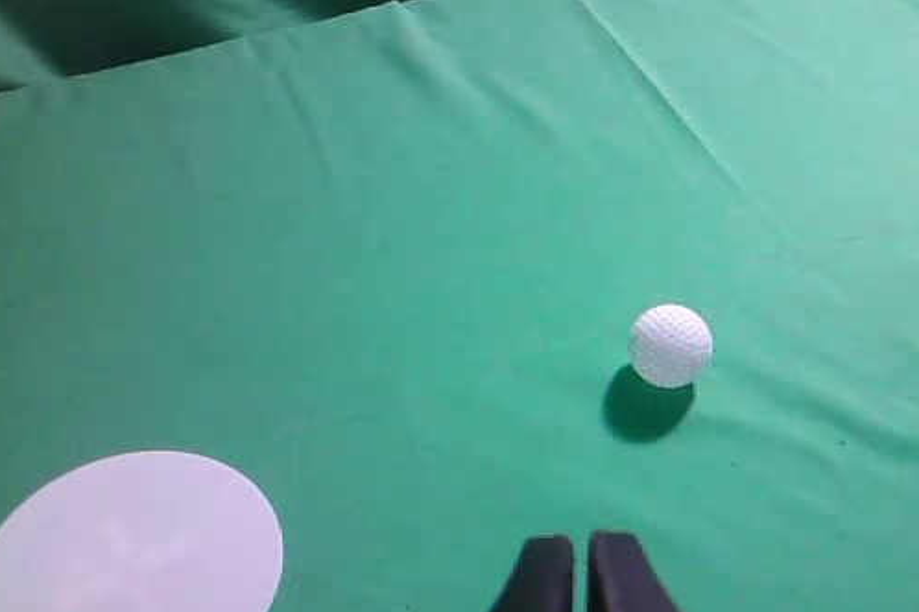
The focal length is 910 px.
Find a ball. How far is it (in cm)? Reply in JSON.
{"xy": [668, 336], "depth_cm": 41.6}
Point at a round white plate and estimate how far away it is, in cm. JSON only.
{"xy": [131, 576], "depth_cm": 37.6}
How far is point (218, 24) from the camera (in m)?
0.67
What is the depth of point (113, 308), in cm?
48.6
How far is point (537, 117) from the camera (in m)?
0.59
